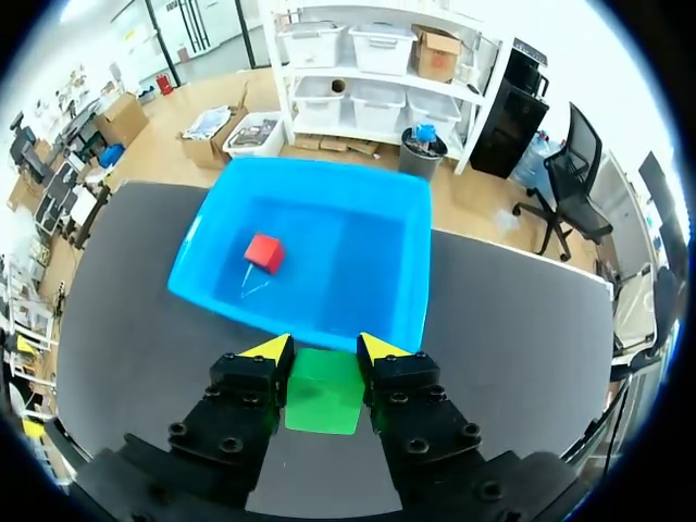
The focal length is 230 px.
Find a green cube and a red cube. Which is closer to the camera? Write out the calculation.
Green cube: at (324, 406), depth ≈ 8.4 cm
Red cube: at (263, 253), depth ≈ 22.5 cm
Comparison: 8.4 < 22.5
Answer: green cube
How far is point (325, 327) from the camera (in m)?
0.221
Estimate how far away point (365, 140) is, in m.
1.319
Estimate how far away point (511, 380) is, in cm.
17.8
